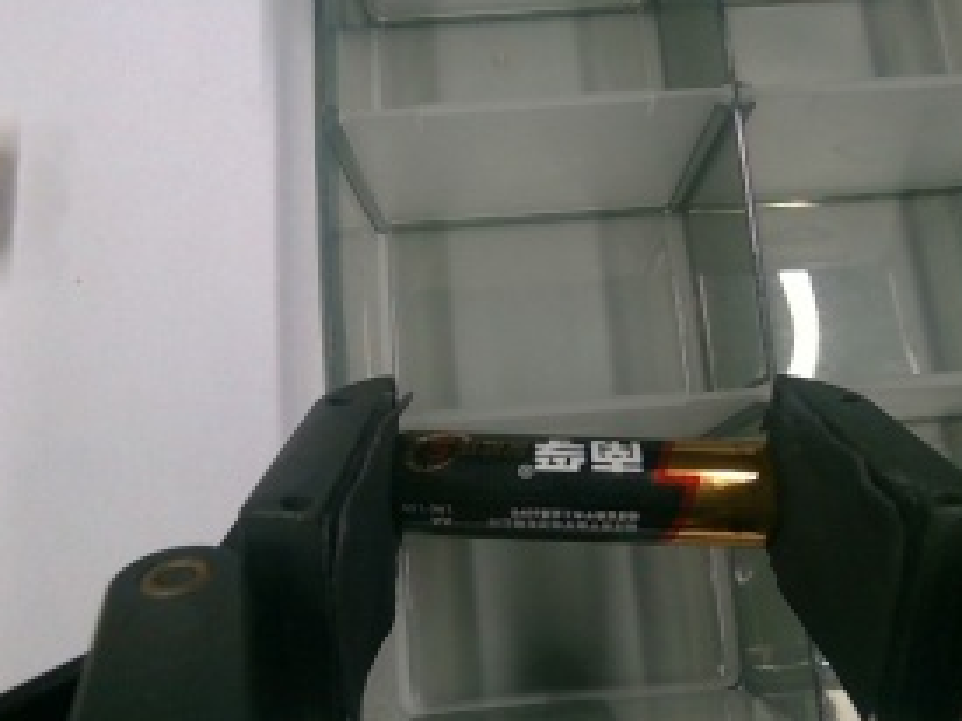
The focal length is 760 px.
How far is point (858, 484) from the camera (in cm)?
7.0
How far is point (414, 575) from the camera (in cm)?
14.5
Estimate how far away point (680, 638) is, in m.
0.143
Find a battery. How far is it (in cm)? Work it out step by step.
Position in the image: (484, 484)
Opposite edges: (395, 482), (773, 495)
Apparent size = sqrt((773 - 395)^2 + (495 - 482)^2) = 378 px
Actual size: about 4.2 cm
Depth = focal length * actual size / apparent size = 760 * 4.2 / 378 = 8.4 cm
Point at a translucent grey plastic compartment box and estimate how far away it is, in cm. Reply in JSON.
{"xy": [701, 180], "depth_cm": 14.3}
